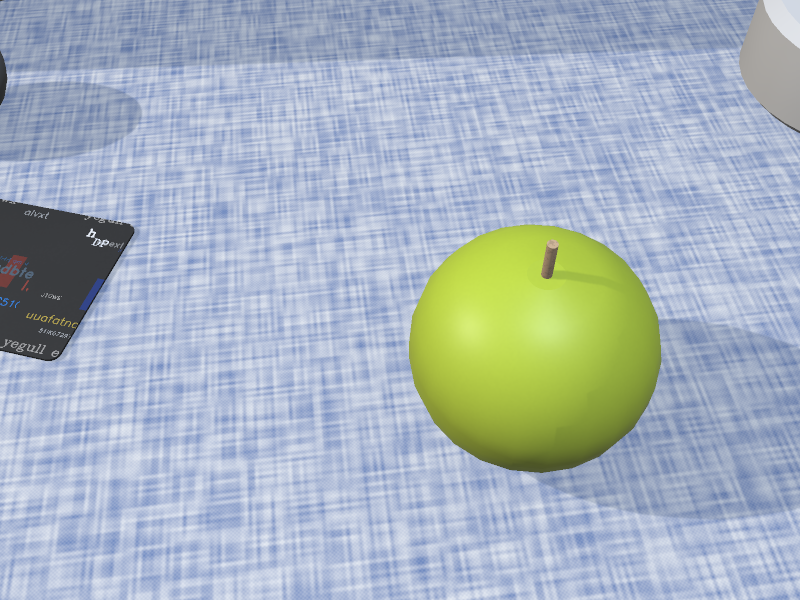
What distance is the spot at pixel [439, 517] from the camera at?
0.212 meters
Could you tell me how far apart the spot at pixel [598, 418] and the spot at pixel [754, 326] really are?
0.088 meters
Please compute the straight-line distance between the spot at pixel [42, 336] and the spot at pixel [403, 354].
0.105 meters
